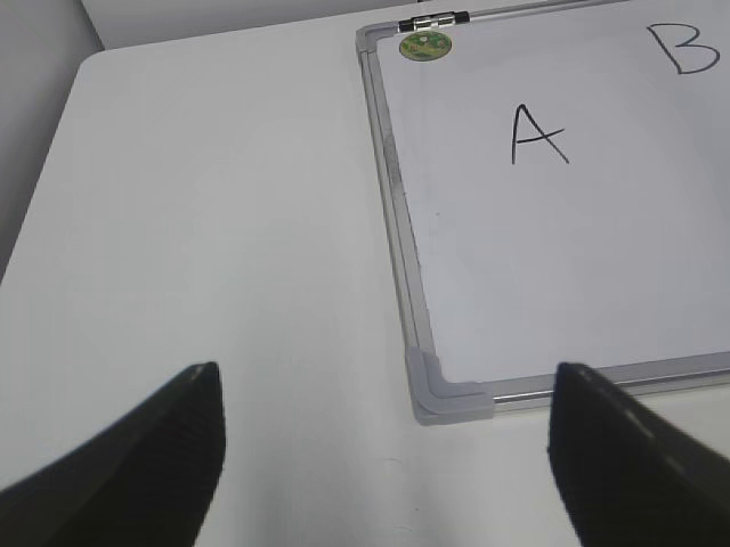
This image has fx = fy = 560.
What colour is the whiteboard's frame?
grey
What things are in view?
whiteboard, white table, marker, green oval object, gripper fingers
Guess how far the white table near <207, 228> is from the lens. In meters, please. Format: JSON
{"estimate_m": 0.465}
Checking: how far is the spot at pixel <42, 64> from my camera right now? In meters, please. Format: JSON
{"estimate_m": 0.619}
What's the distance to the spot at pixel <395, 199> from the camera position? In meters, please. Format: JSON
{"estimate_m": 0.461}
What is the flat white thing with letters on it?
a whiteboard
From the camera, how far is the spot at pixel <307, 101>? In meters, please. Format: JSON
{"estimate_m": 0.564}
